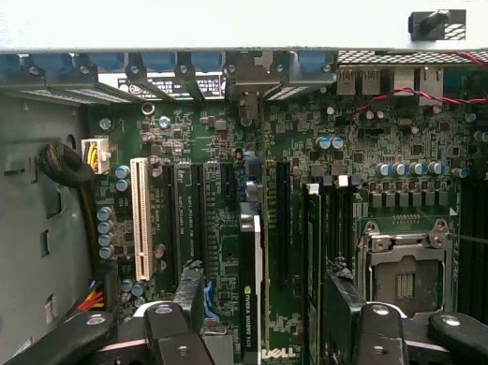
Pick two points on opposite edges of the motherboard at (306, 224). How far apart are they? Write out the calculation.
Actual size ≈ 27.2 cm
Opposite edges: (100, 254), (460, 203)
Size in the image = sqrt((460 - 100)^2 + (254 - 203)^2) = 364 px
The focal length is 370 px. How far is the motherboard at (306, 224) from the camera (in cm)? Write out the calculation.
Distance = focal length * actual size / size in the image = 370 * 27.2 / 364 = 27.6 cm
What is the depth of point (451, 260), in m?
0.286
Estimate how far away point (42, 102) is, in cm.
20.6
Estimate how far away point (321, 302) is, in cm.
27.1
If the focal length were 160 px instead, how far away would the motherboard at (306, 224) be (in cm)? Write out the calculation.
Distance = focal length * actual size / size in the image = 160 * 27.2 / 364 = 12.0 cm
